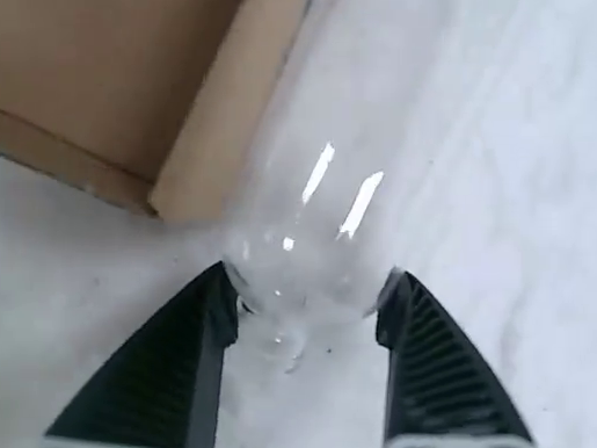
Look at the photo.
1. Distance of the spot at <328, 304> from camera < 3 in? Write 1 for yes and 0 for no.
0
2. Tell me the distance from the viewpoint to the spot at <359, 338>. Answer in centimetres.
12.9
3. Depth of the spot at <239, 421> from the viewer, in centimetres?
12.8
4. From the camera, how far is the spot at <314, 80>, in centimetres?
13.4
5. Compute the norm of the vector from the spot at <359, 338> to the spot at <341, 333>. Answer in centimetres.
0.5
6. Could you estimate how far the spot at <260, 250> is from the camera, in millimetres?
132
